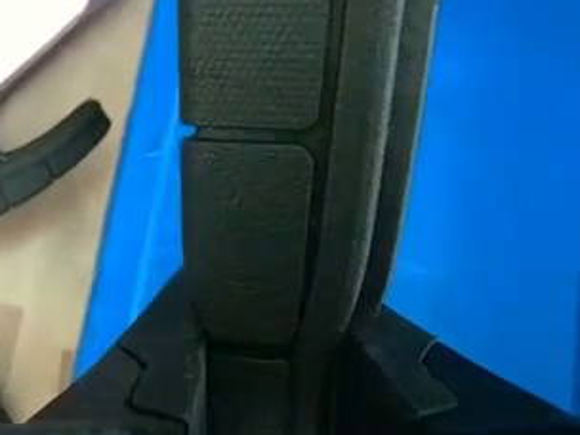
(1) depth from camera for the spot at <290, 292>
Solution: 7.6 centimetres
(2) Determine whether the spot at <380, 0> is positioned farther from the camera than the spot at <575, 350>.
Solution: nope
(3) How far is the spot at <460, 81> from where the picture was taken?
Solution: 54.0 centimetres
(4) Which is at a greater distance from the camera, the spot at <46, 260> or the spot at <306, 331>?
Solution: the spot at <46, 260>
